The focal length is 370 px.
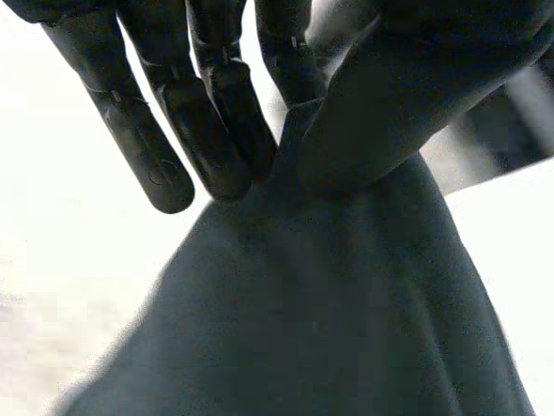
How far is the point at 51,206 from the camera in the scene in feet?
1.960

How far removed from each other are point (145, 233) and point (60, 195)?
15.3cm

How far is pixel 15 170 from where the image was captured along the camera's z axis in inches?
23.02

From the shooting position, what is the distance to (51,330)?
544 millimetres

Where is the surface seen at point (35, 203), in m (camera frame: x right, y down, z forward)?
(-0.393, -0.008, 0.586)

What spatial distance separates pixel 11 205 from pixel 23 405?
294 mm

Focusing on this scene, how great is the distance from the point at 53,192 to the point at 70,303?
0.618ft

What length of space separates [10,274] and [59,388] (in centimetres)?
18.3

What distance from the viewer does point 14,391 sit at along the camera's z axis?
0.499 m

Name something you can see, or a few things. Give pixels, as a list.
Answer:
- dark shorts (324, 315)

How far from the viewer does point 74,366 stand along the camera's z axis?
54.6 cm

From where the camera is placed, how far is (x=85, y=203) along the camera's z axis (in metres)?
0.629

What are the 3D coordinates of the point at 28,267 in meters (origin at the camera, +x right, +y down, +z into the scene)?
(-0.381, 0.091, 0.553)

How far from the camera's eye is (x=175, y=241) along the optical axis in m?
0.698

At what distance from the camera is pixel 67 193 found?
2.026 ft
